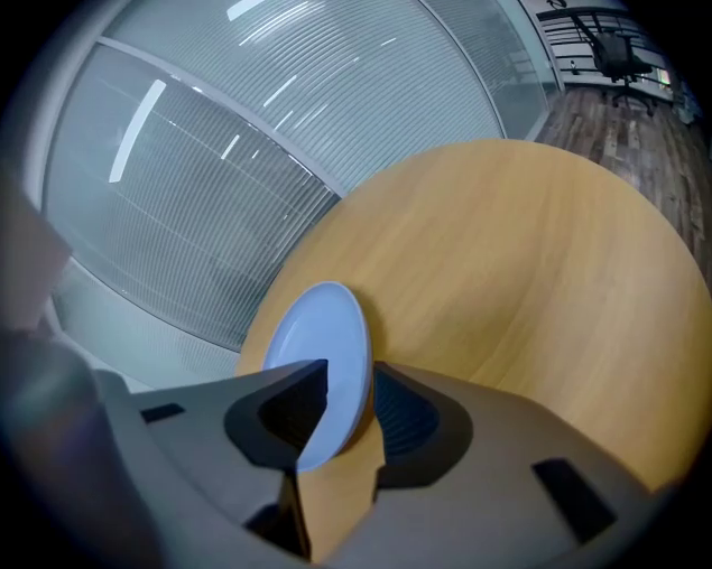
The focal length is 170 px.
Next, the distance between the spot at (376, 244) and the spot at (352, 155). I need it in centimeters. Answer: Approx. 55.0 cm.
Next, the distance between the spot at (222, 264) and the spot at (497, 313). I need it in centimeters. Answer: Approx. 89.1 cm.
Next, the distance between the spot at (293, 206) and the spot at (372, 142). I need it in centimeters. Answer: Approx. 41.8 cm.
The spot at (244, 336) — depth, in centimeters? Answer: Approx. 87.8 cm.
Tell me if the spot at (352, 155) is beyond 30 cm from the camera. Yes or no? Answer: Yes.
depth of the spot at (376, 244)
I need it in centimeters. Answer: Approx. 25.7 cm.
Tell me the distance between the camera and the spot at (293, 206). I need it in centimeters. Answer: Approx. 63.0 cm.
